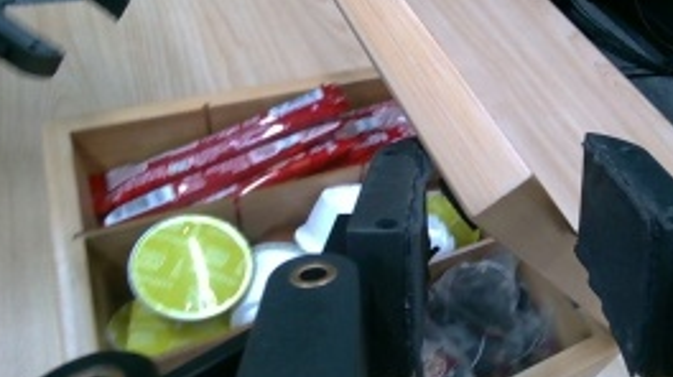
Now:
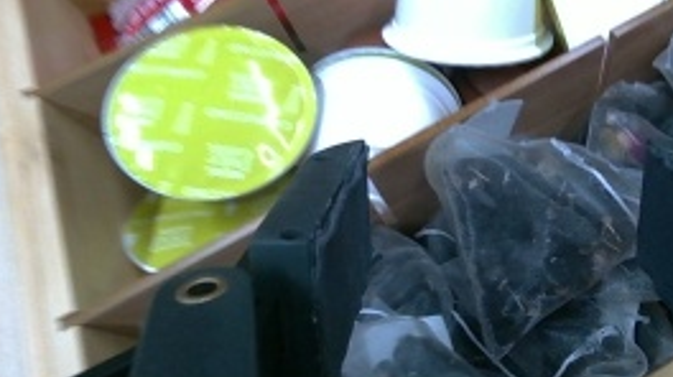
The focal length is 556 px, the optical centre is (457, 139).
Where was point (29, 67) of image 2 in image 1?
[78, 217]
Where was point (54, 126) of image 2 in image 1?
[88, 258]
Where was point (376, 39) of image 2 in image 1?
[290, 236]
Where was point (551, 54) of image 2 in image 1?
hidden
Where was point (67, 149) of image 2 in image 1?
[92, 273]
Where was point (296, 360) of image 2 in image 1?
on the gripper
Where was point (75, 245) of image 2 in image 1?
[97, 334]
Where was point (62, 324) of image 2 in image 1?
out of view
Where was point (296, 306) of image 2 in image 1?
on the gripper
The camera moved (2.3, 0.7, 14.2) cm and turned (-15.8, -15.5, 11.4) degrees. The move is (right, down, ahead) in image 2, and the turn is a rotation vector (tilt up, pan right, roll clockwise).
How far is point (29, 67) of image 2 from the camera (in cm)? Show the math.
Match in image 1: (78, 217)
Lens distortion: small
With the camera's turn undone = (78, 217) rotated by (15.8, 15.5, -11.4) degrees = (276, 113)
Shift in x = 276 - 29 = 247 px
Pixels from centre = 276 - 457 = -181 px
Depth = (focal length * move right - pixels from centre * move ahead) / shift = (556 * 2.3 - (-181) * 14.2) / 247 = (1278.8 - (-2570.2)) / 247 = 3849 / 247 = 15.6 cm
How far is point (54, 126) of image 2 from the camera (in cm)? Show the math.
Match in image 1: (88, 258)
Lens distortion: small
With the camera's turn undone = (88, 258) rotated by (15.8, 15.5, -11.4) degrees = (294, 145)
Shift in x = 294 - 54 = 240 px
Pixels from centre = 294 - 457 = -163 px
Depth = (focal length * move right - pixels from centre * move ahead) / shift = (556 * 2.3 - (-163) * 14.2) / 240 = (1278.8 - (-2314.6)) / 240 = 3593.4 / 240 = 15.0 cm
